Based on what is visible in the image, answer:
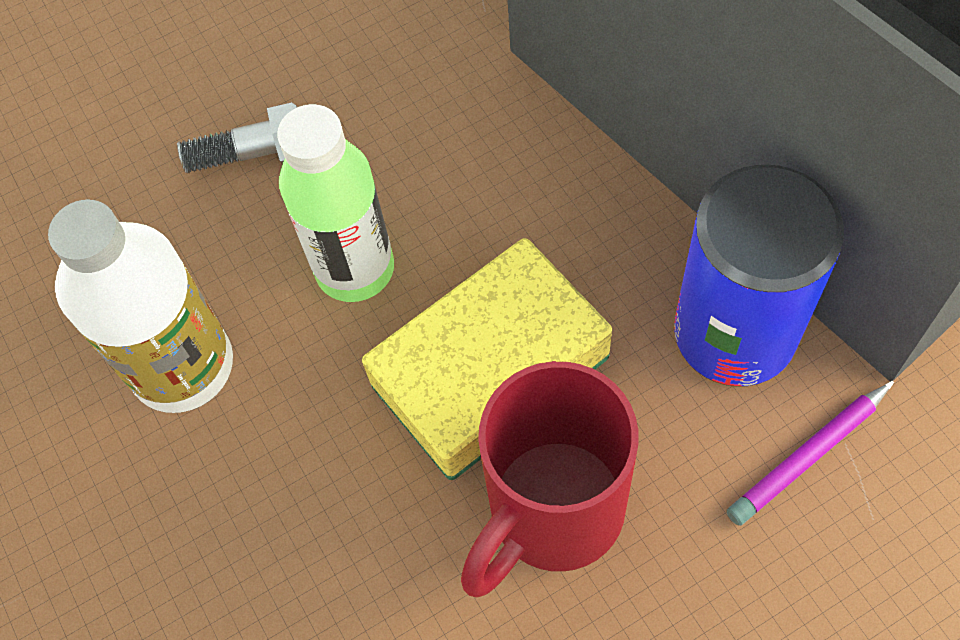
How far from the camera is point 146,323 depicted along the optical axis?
55.9 cm

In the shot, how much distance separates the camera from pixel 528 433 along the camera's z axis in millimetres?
603

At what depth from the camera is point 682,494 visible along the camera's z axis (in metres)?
0.62

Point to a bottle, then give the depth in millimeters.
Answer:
[138,307], 553 millimeters

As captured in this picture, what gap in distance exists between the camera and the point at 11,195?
71.7 cm

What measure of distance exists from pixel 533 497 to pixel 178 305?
0.662 ft

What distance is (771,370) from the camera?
2.043 feet

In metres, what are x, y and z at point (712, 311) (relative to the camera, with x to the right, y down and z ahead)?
(0.111, -0.004, 0.573)

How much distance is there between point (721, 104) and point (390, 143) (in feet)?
0.70

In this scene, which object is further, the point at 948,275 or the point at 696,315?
the point at 696,315

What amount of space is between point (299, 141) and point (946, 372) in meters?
0.36

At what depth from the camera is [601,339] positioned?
2.022 ft

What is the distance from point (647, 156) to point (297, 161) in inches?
8.77

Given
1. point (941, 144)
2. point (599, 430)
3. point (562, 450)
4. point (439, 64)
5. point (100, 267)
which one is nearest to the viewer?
point (941, 144)

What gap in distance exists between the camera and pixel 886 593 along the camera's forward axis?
590mm

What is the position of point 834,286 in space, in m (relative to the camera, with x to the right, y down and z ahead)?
(0.182, -0.017, 0.617)

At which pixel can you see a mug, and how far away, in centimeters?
(552,461), 62.4 centimeters

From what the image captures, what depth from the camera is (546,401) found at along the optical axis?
57.1 centimetres

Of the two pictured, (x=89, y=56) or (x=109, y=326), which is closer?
(x=109, y=326)
